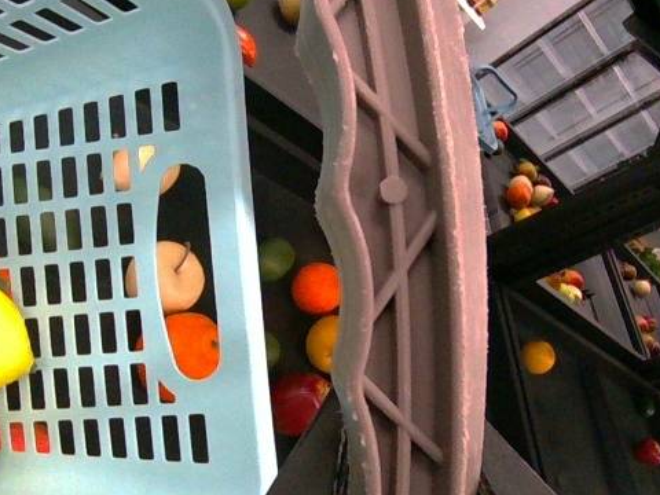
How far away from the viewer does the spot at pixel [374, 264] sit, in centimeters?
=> 7.0 centimeters or so.
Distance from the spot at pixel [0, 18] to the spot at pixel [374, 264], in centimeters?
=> approx 23.8 centimeters
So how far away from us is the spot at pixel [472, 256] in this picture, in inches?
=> Depth: 2.7 inches.
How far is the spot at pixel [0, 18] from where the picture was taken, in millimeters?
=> The spot at pixel [0, 18] sits about 235 millimeters away.
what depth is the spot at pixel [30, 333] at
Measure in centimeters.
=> 28.1 centimeters.
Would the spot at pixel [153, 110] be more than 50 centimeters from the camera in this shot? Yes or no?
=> no
